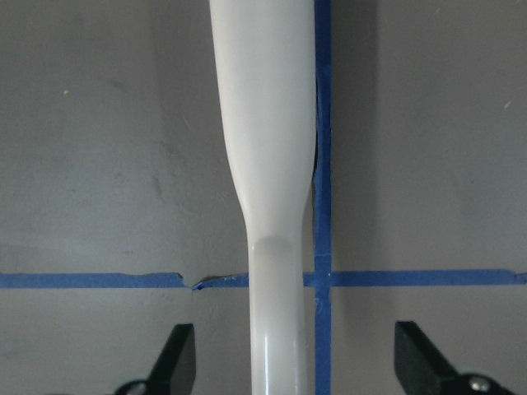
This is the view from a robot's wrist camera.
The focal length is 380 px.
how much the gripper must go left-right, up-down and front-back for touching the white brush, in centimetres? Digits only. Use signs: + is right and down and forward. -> [-1.2, -11.9, -0.7]
